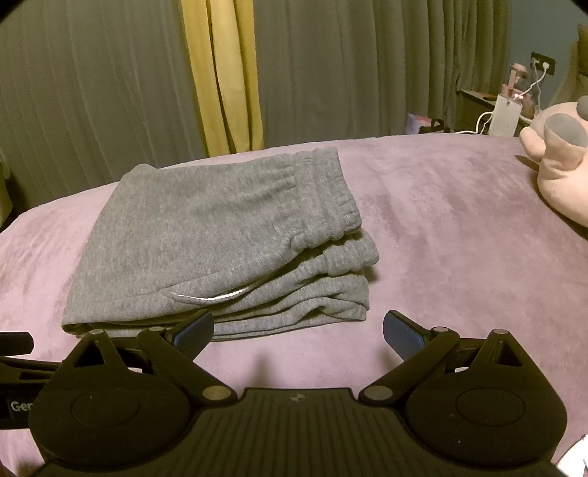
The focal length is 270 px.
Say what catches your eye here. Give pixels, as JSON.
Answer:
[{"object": "pink plush", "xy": [559, 165]}]

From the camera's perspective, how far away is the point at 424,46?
34.17 inches

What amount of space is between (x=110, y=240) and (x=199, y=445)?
296 mm

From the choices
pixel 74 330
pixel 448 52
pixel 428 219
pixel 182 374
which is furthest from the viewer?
pixel 448 52

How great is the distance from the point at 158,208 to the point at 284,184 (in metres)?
0.161

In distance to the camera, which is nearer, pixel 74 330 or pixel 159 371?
pixel 159 371

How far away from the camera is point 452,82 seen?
1005 millimetres

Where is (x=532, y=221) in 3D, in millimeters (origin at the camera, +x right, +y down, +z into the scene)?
(358, -49, 303)

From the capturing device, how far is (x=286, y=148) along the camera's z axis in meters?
0.521

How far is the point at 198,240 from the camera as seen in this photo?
27.2 cm

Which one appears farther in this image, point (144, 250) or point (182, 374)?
point (144, 250)

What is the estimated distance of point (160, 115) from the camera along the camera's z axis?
0.958 m

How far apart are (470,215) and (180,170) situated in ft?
1.302

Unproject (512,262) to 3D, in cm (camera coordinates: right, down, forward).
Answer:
(26.6, 1.1, 26.3)

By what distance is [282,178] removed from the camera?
28.5 centimetres

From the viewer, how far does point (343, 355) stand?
21.9 cm

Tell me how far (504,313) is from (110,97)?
1.406 meters

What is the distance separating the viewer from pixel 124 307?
7.93 inches
